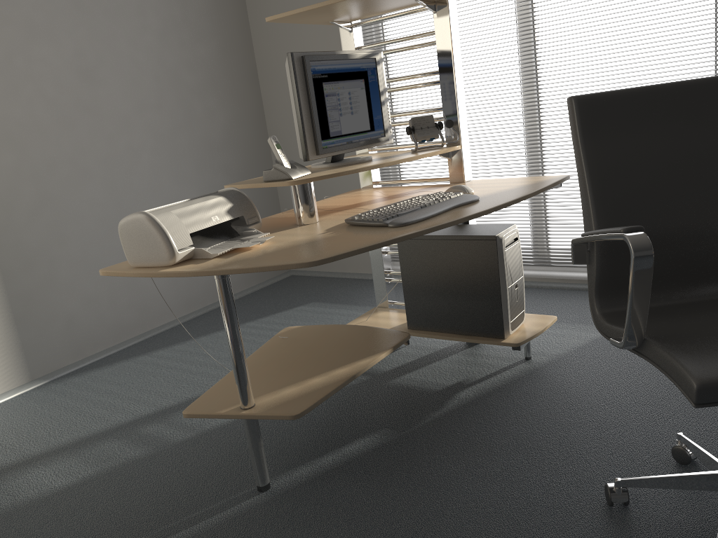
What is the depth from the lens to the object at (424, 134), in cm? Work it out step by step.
Edges: (406, 132), (443, 124)
Real size across the line of sight: about 15.7 cm
Apparent size = sqrt((443 - 406)^2 + (132 - 124)^2) = 38 px
Focal length: about 620 px
Distance = focal length * real size / apparent size = 620 * 15.7 / 38 = 256.2 cm
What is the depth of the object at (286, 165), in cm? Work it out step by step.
Edges: (263, 173), (310, 173)
Real size across the line of sight: about 16.6 cm
Apparent size = 310 - 263 = 47 px
Distance = focal length * real size / apparent size = 620 * 16.6 / 47 = 219.0 cm
